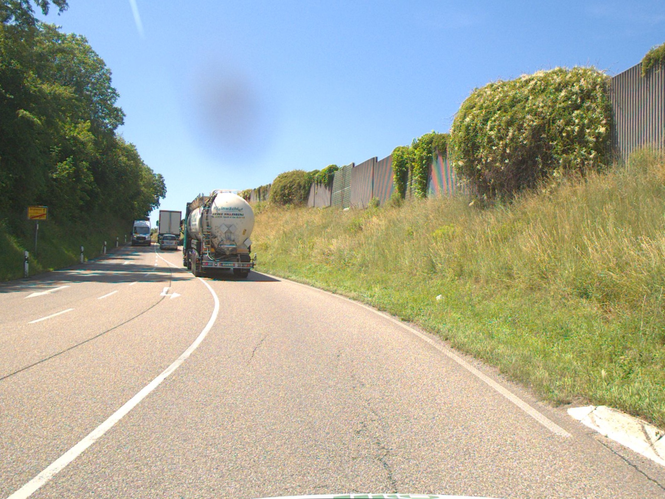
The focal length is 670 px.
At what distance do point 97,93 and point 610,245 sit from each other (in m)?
64.4

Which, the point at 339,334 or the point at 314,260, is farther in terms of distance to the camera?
the point at 314,260

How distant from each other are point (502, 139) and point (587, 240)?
885 centimetres

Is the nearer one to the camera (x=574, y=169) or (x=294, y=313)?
(x=294, y=313)

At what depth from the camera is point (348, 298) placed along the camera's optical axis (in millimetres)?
20060

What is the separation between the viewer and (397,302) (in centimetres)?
1648

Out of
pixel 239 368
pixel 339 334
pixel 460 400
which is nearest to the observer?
pixel 460 400

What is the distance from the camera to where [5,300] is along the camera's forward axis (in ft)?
57.3

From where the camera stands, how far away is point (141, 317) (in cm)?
1414

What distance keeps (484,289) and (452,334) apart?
5441mm

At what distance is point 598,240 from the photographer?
13243 mm

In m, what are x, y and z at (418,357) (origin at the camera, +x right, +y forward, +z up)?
(1.19, 9.27, -1.42)

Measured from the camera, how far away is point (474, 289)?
55.7 ft

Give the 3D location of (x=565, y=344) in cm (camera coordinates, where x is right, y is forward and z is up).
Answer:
(351, 1005, -136)

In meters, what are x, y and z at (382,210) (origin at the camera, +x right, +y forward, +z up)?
(2.84, 37.62, 2.11)

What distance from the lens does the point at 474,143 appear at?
23.8 metres

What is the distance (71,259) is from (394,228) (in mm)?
21679

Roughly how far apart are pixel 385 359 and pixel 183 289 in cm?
1473

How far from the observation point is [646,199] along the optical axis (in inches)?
503

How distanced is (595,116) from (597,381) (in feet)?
49.5

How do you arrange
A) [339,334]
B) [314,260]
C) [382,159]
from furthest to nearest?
[382,159], [314,260], [339,334]

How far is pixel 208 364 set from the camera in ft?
28.1

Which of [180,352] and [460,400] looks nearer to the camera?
[460,400]
